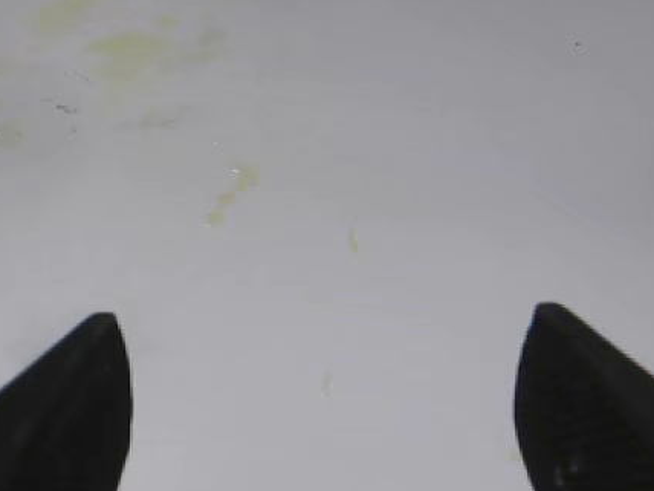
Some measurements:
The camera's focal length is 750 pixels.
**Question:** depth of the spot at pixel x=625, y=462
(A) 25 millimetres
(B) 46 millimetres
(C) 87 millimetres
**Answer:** (C)

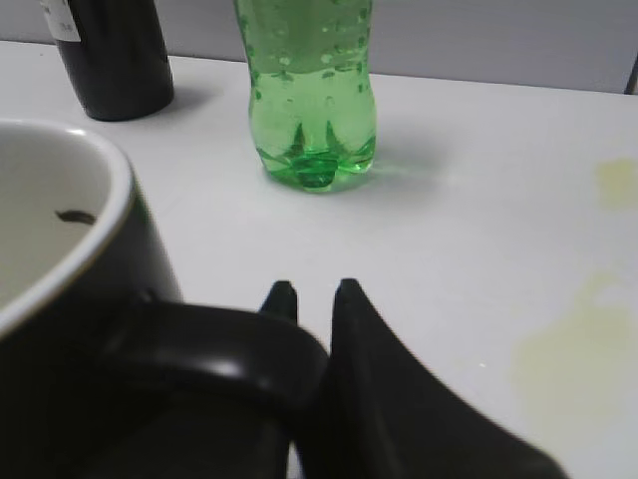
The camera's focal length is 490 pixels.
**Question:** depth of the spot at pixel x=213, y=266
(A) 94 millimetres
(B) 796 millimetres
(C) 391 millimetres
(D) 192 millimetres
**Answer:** (D)

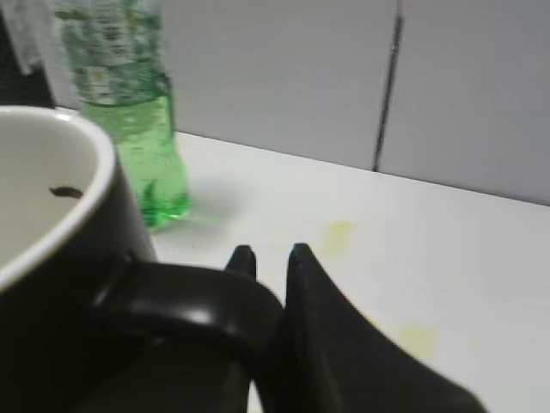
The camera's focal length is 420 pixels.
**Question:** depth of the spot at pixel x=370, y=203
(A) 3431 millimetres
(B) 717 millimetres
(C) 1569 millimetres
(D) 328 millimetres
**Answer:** (D)

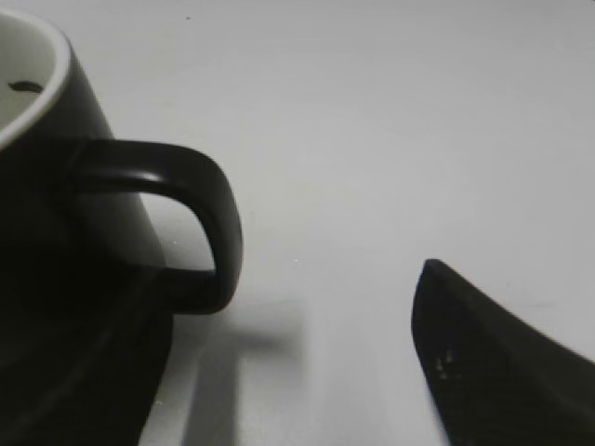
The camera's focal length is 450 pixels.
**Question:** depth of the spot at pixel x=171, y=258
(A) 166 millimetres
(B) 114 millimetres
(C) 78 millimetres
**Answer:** (A)

